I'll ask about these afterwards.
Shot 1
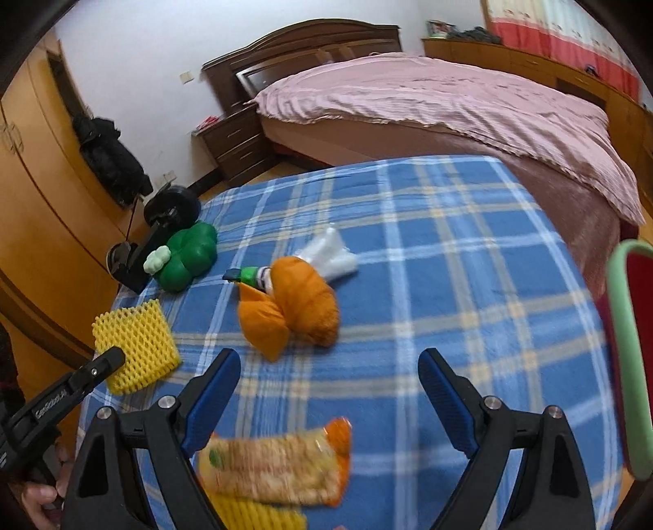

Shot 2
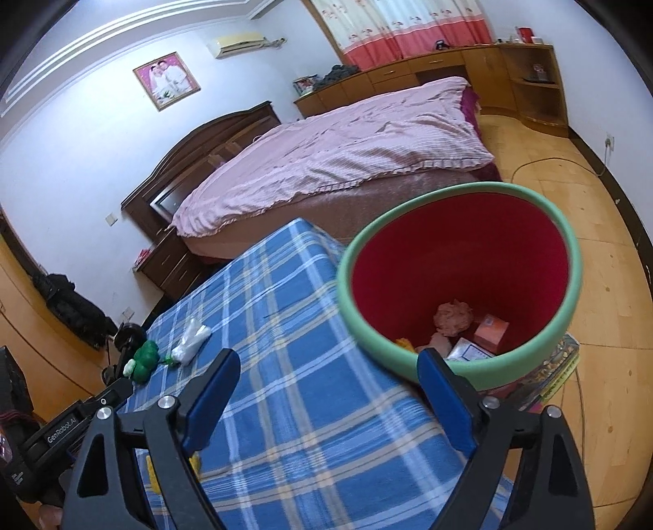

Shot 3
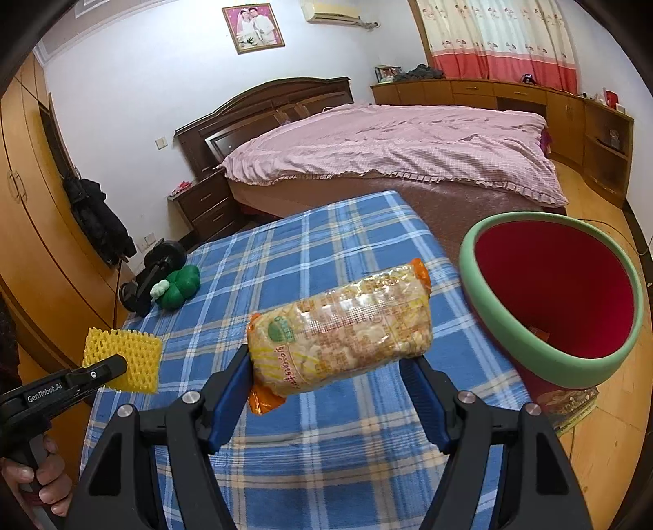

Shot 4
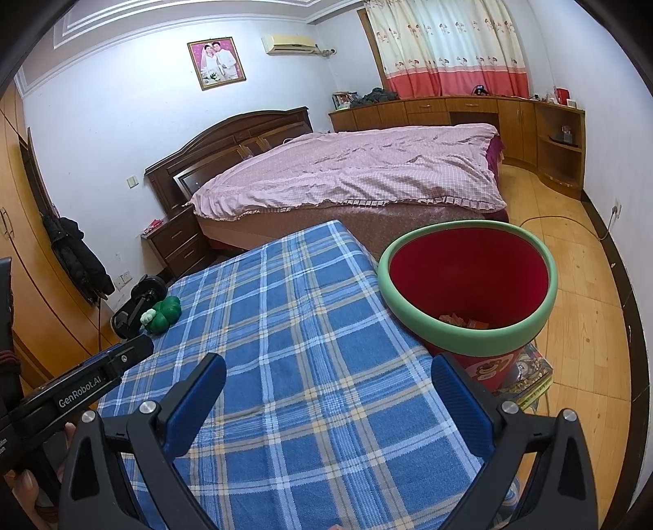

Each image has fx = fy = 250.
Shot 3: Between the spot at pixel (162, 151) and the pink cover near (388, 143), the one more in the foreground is the pink cover near (388, 143).
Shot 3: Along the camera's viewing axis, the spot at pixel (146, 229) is 1632mm out.
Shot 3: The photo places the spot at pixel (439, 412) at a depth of 70mm.
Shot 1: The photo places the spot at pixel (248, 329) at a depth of 154mm.
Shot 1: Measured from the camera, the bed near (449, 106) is 549mm away.
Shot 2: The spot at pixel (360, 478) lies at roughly 138mm from the camera.
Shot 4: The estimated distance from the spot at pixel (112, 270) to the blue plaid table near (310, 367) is 2167mm.
